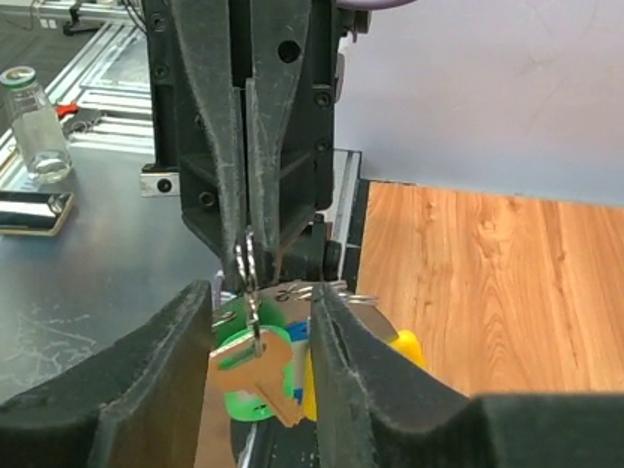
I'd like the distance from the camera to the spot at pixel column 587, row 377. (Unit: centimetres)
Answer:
64.8 cm
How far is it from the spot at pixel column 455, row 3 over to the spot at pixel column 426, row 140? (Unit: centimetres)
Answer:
21.0 cm
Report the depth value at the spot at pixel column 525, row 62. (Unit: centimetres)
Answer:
77.7 cm
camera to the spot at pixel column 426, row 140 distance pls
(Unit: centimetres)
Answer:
88.4 cm
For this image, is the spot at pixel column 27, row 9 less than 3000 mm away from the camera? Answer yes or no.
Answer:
yes
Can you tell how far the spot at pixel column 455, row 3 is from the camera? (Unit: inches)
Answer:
29.0 in
